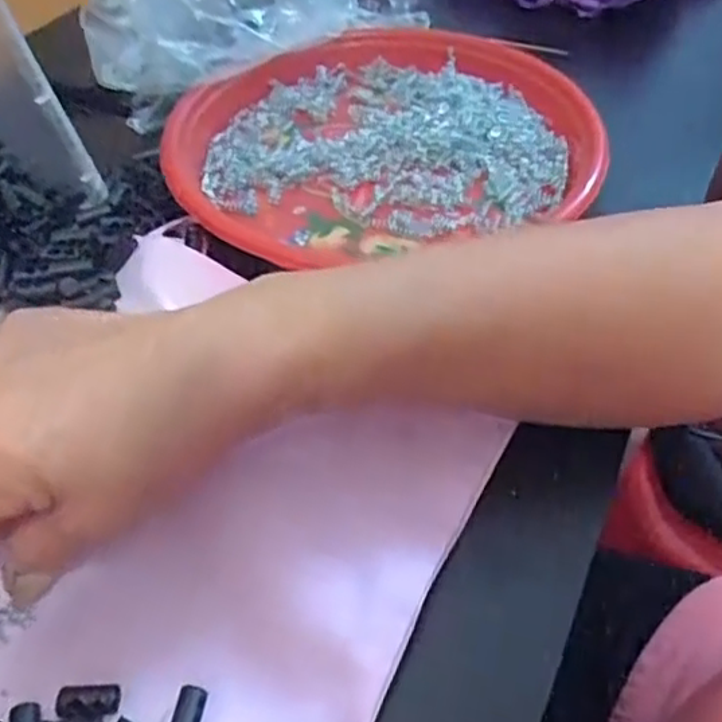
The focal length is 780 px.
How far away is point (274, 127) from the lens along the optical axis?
462 millimetres

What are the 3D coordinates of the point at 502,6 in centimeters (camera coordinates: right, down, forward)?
(11.3, -28.3, 59.4)

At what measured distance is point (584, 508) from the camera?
0.291 meters

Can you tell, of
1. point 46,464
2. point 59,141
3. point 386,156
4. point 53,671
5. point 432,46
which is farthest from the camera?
point 432,46

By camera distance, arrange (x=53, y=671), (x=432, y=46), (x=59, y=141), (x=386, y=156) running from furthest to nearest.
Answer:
1. (x=432, y=46)
2. (x=386, y=156)
3. (x=59, y=141)
4. (x=53, y=671)

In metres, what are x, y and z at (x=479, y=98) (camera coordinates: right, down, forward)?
(0.072, -0.160, 0.460)

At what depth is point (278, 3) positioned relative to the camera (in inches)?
19.88

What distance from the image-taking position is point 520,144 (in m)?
0.434

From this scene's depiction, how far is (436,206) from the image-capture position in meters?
0.409

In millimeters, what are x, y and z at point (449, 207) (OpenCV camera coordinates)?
(48, -82, 408)

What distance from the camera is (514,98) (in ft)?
1.524

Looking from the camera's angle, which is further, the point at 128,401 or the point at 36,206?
the point at 36,206

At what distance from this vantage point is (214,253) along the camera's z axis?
391 mm

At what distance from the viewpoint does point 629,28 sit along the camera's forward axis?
2.066 feet

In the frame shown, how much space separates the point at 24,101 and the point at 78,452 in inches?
8.60

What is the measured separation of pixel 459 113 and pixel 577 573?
277 mm

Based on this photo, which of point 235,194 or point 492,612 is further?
point 235,194

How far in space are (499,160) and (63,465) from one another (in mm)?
291

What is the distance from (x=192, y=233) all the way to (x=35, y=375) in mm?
167

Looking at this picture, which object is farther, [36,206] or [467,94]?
[467,94]

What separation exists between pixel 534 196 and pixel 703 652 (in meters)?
0.265

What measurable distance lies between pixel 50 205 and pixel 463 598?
0.285 metres

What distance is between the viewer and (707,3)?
0.612 m
